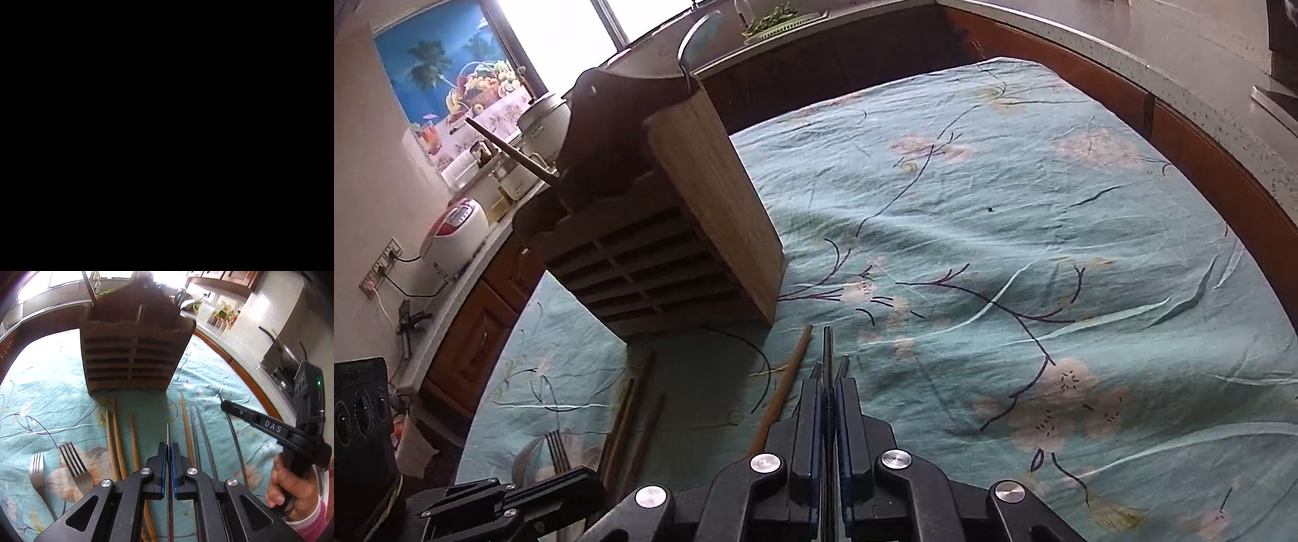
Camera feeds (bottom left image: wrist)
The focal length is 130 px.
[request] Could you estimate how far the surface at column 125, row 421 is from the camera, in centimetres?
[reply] around 14.2 cm
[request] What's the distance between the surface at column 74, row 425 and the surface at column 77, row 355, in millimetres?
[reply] around 152 mm
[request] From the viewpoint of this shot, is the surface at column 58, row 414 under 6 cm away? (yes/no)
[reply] no
